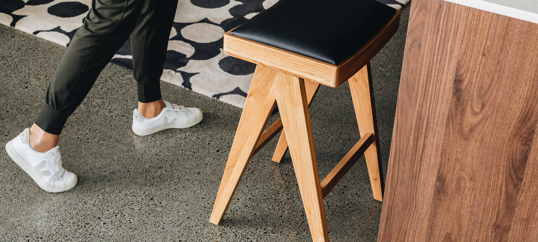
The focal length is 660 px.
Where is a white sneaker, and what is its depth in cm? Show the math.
Pixel: (41, 164)
Edges: (10, 140), (72, 187)
Apparent size = sqrt((72 - 10)^2 + (187 - 140)^2) = 78 px
Physical size: about 26.1 cm
Depth = focal length * physical size / apparent size = 660 * 26.1 / 78 = 220.8 cm
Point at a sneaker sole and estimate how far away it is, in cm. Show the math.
Pixel: (35, 174)
Edges: (5, 150), (64, 191)
Apparent size = sqrt((64 - 5)^2 + (191 - 150)^2) = 72 px
Physical size: about 24.1 cm
Depth = focal length * physical size / apparent size = 660 * 24.1 / 72 = 220.9 cm
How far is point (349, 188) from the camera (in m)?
2.299
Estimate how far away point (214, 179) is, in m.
2.318
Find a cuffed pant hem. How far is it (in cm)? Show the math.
Pixel: (51, 120)
Edges: (38, 114), (63, 126)
Apparent size = sqrt((63 - 38)^2 + (126 - 114)^2) = 28 px
Physical size: about 8.8 cm
Depth = focal length * physical size / apparent size = 660 * 8.8 / 28 = 207.4 cm
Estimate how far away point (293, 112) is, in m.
1.811
